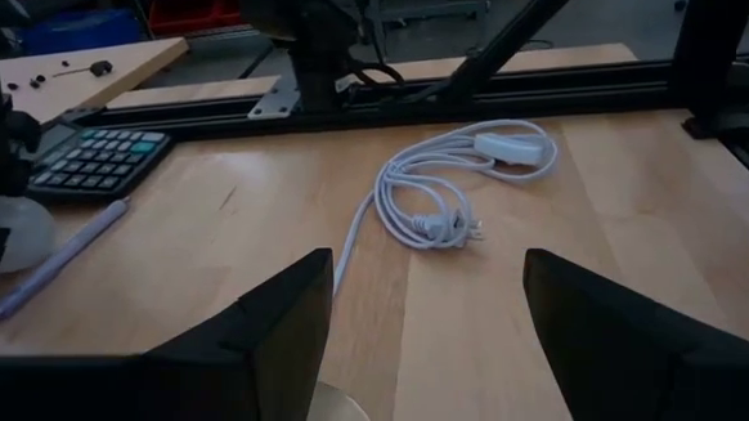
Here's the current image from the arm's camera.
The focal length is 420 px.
Which one's closer to the fingers, the calculator at (97, 162) or the switch at (510, 149)? Reply in plain English. It's the switch that's closer.
so is the pen at (52, 260) left of the tool tip or what Yes.
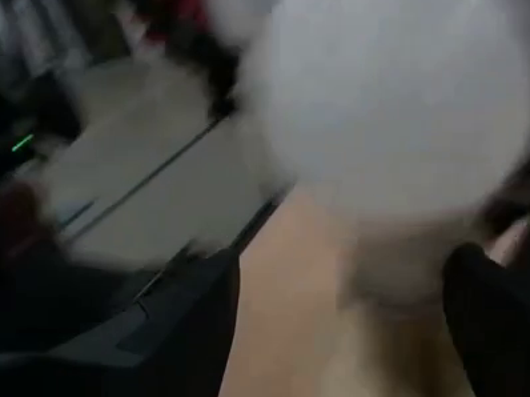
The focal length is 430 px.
so is the blurred globe at (413, 83) left of the tool tip or what No.
